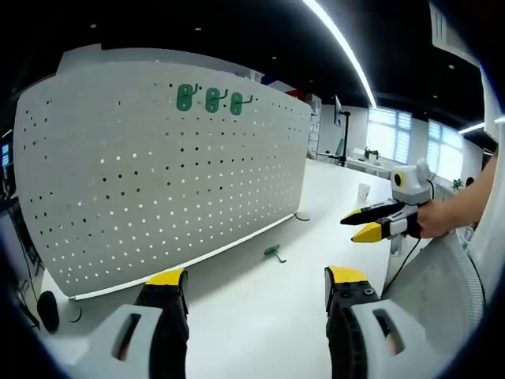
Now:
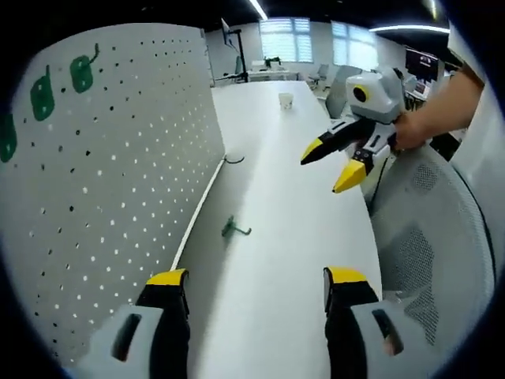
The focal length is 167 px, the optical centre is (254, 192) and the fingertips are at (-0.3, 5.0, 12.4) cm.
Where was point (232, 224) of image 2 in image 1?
[275, 251]
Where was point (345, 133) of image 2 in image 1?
[380, 210]
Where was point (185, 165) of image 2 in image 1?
[259, 199]
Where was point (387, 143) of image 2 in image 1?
[406, 218]
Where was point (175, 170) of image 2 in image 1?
[251, 197]
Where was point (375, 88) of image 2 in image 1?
[409, 175]
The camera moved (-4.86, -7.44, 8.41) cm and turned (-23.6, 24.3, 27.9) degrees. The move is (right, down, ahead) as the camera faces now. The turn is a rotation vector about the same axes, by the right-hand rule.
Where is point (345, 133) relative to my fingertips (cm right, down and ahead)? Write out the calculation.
Same point in image 1: (380, 210)
Lens distortion: too large to triangulate
Estimated depth ≈ 22.1 cm
Right of the camera ≈ 14.0 cm
Down from the camera ≈ -9.1 cm
Offset = (right, down, depth) − fingertips = (14.0, -9.1, 22.1) − (-0.3, 5.0, 12.4) = (14.3, -14.1, 9.7) cm
Is that point where the fingertips would close? no
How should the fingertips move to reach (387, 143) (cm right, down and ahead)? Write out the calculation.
Same point in image 1: (406, 218)
Lens distortion: too large to triangulate
Estimated depth ≈ 15.8 cm
Right of the camera ≈ 17.2 cm
Down from the camera ≈ -6.4 cm
Offset = (right, down, depth) − fingertips = (17.2, -6.4, 15.8) − (-0.3, 5.0, 12.4) = (17.5, -11.4, 3.4) cm
Is that point where the fingertips would close? no
